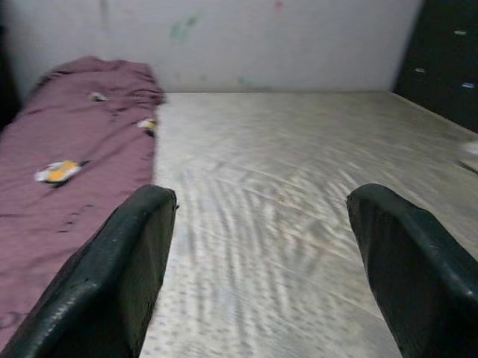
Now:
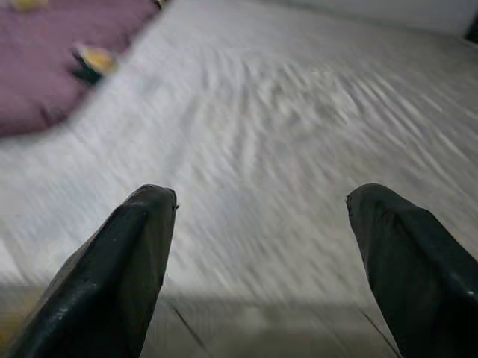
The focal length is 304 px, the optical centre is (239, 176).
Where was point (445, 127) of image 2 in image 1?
hidden
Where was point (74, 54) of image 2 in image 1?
hidden
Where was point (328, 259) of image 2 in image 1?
out of view
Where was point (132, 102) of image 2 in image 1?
[194, 263]
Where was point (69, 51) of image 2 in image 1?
hidden
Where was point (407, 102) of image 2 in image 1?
hidden
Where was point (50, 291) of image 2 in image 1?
on the gripper
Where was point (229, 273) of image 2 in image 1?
out of view
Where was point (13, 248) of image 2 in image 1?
out of view
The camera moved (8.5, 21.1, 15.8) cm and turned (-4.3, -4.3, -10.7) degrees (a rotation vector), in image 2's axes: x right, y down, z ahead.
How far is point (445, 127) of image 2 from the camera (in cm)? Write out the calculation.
Match in image 1: hidden, so can't triangulate
Depth by eye ≈ 55.2 cm
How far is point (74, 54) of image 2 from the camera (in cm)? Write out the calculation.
Match in image 1: hidden, so can't triangulate
Depth by eye ≈ 47.3 cm
